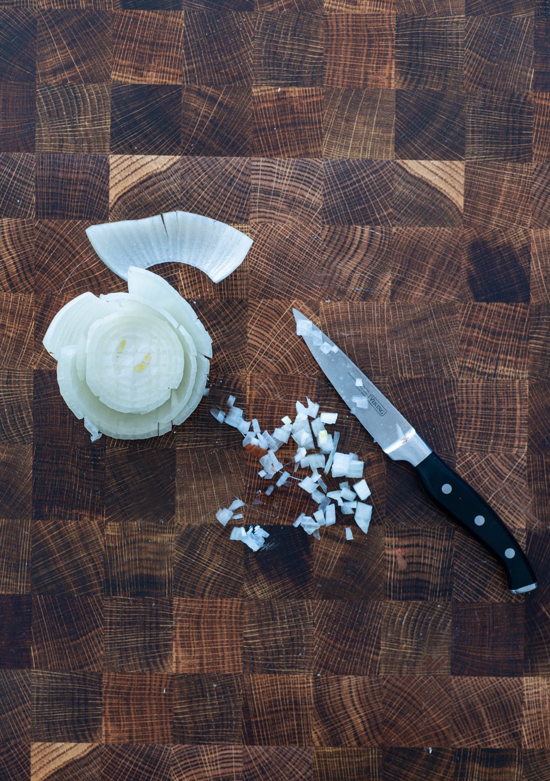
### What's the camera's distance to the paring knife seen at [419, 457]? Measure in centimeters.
44.1

